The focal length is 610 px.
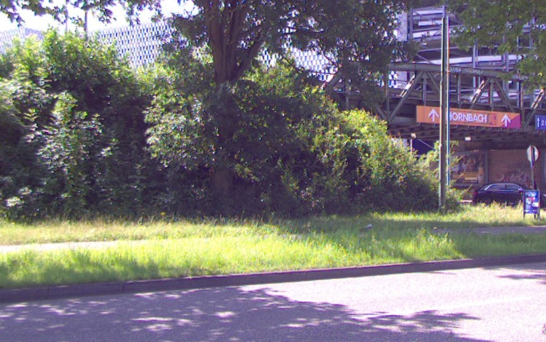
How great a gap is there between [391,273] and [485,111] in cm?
3253

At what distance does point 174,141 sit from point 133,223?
16.4 ft

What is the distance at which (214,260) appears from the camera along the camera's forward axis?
10.2 m

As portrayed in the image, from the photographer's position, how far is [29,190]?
20507 millimetres

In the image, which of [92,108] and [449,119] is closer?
[92,108]

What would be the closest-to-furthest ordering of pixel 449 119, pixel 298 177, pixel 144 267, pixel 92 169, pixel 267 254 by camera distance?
pixel 144 267
pixel 267 254
pixel 92 169
pixel 298 177
pixel 449 119

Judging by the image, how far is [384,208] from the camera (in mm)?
24622

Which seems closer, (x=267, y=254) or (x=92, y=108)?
(x=267, y=254)

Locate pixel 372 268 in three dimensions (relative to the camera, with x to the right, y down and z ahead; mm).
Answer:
(1794, 1678, 10875)

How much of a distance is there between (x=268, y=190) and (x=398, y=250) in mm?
12399

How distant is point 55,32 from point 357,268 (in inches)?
779

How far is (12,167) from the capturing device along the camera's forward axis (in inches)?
819

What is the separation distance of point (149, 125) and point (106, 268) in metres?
17.0

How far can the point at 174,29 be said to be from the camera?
61.9 ft

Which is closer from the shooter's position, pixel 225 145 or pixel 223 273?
pixel 223 273

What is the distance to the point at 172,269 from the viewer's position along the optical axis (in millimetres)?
9495

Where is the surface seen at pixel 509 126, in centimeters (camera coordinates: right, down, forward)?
(1645, -299, 4136)

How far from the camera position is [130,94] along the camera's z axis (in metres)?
25.7

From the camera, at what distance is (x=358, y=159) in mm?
26705

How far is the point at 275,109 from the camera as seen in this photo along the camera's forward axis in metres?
22.7

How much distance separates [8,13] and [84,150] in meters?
11.8

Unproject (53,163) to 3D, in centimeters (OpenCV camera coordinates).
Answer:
(-729, -23, 2078)

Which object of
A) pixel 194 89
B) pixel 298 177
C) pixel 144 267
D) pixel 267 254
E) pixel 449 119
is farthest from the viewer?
pixel 449 119
